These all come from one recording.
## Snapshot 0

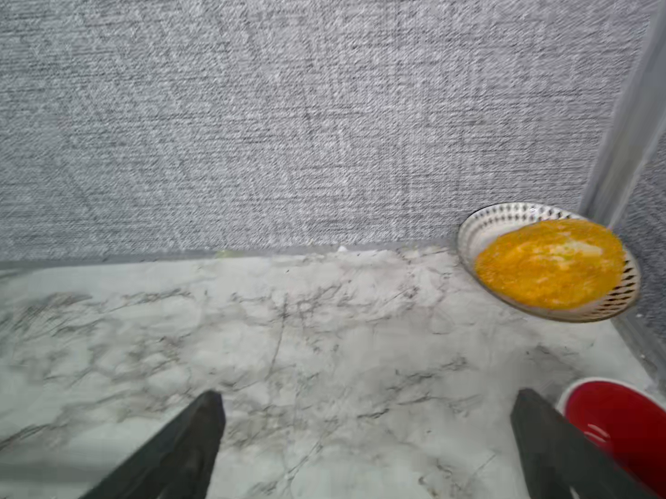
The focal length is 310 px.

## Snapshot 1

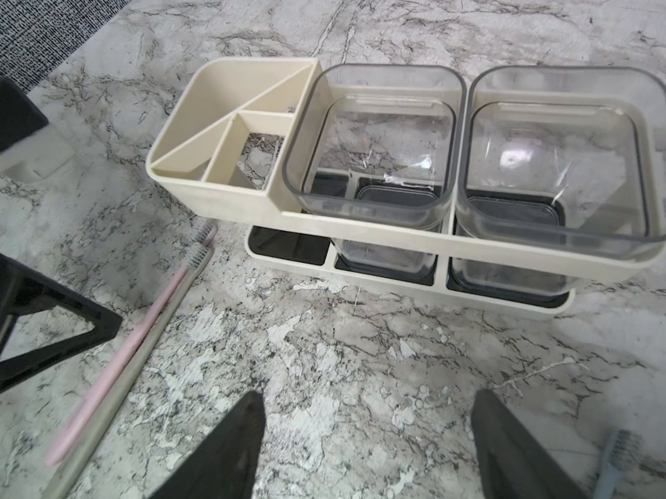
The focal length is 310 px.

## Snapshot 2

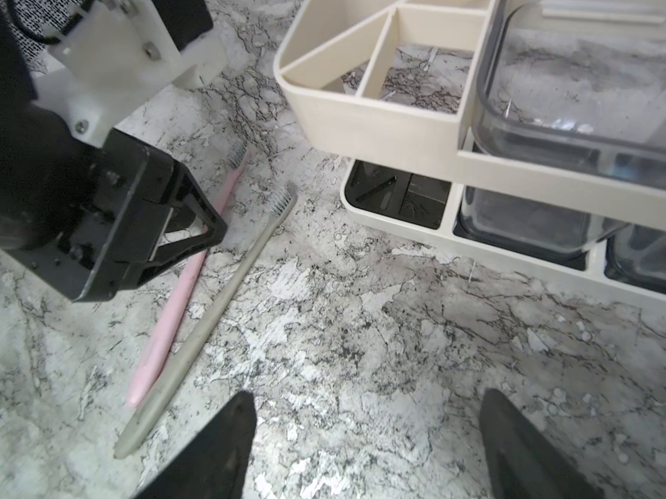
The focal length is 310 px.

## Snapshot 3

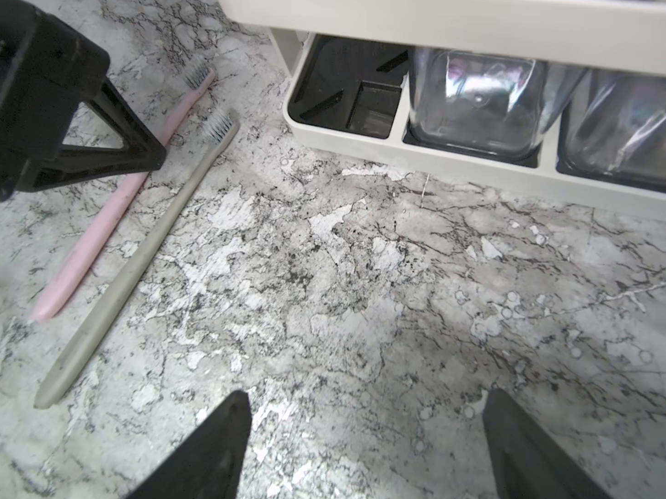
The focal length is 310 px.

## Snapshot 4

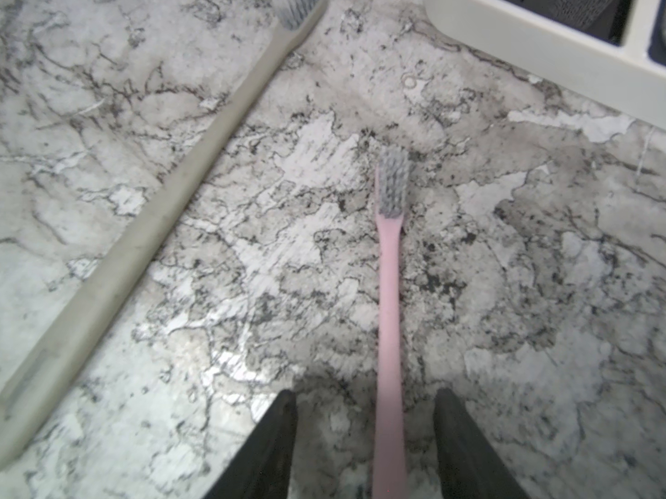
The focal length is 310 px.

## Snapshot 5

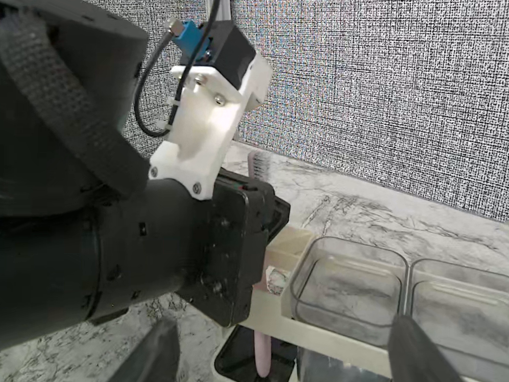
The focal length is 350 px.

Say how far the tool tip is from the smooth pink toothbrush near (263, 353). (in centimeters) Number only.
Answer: 21.0
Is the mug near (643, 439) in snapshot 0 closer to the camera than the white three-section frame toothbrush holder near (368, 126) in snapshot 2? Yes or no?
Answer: No
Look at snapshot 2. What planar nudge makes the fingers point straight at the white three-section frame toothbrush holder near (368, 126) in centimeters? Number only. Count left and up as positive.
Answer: (+0.1, +7.2)
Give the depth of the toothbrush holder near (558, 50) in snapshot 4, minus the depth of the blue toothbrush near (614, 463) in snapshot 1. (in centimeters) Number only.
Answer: -5.9
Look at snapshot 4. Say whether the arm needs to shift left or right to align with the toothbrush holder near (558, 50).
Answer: right
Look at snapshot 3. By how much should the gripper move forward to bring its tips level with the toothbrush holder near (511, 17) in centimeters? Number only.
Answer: 4.3
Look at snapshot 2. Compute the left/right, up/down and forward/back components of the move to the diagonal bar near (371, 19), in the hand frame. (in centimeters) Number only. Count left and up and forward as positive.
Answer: (+0.0, +10.4, +7.1)
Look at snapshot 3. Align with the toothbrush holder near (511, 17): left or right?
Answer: right
